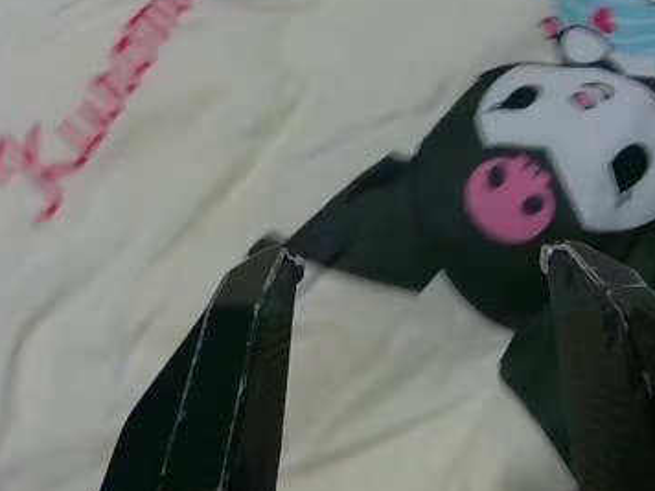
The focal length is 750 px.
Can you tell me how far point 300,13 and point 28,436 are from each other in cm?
23.0

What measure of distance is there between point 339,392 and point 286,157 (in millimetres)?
109

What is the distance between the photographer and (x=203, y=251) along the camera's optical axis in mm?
340

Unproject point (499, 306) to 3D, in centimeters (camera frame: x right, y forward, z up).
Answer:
(7.6, 33.1, -2.7)

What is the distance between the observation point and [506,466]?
12.15 inches

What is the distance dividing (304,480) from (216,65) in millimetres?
198

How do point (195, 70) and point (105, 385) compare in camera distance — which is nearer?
point (105, 385)

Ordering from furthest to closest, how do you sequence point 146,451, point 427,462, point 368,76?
1. point 368,76
2. point 427,462
3. point 146,451

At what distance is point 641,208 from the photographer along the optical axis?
0.33 meters

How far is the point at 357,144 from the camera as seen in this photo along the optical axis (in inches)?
13.74

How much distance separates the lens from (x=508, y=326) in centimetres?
33.2

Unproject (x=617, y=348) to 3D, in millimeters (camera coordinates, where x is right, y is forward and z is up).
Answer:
(32, 83, -11)

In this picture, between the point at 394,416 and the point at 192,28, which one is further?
the point at 192,28

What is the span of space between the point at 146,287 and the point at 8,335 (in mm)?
61

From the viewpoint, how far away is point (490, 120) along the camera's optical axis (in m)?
0.34

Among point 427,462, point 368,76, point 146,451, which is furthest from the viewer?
point 368,76

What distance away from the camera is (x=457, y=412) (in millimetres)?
321

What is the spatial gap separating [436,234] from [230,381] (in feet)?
0.85

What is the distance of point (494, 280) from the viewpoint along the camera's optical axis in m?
0.33

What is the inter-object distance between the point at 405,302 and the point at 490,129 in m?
0.09

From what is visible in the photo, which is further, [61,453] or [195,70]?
[195,70]

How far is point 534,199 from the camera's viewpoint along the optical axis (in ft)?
1.08

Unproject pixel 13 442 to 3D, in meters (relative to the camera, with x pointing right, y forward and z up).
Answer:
(-0.127, 0.322, -0.080)
